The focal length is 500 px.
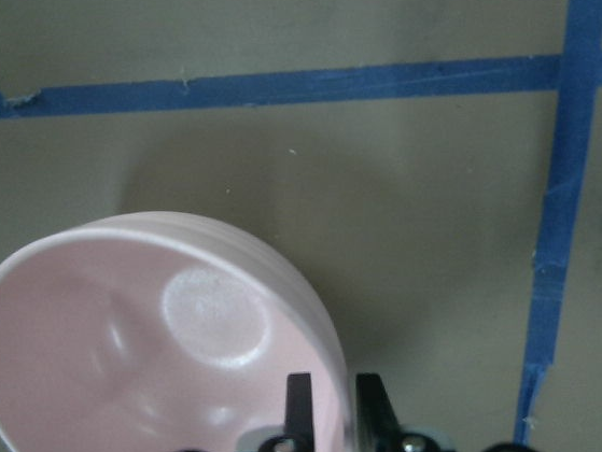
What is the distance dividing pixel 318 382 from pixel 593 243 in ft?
0.328

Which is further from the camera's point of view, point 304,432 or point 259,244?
point 259,244

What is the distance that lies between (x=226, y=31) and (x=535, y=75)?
9.1 centimetres

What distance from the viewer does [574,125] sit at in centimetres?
14.5

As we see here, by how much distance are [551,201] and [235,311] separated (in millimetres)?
113

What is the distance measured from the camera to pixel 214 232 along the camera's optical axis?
0.154 m

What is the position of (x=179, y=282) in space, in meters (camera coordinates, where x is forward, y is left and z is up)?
(0.183, 0.045, -0.021)

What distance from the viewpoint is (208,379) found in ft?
0.639

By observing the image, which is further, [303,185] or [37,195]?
[37,195]

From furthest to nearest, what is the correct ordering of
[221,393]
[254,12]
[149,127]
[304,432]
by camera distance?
[221,393] → [149,127] → [254,12] → [304,432]

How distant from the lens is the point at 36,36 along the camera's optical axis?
16.5 cm

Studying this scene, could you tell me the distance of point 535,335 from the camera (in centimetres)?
17.3

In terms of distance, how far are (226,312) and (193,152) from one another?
60 millimetres

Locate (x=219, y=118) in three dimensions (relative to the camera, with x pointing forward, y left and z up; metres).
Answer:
(0.164, 0.027, 0.035)

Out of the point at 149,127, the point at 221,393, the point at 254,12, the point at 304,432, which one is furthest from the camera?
the point at 221,393

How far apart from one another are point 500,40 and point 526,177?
4.1 cm

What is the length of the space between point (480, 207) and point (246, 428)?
120mm

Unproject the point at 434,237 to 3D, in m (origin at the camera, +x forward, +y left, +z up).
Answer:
(0.166, -0.044, -0.004)

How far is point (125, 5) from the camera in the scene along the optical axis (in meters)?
0.156

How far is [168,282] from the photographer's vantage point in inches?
7.19

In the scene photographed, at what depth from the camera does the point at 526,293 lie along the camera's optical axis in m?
0.168

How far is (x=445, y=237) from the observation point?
166mm

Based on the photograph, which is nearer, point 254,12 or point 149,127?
point 254,12
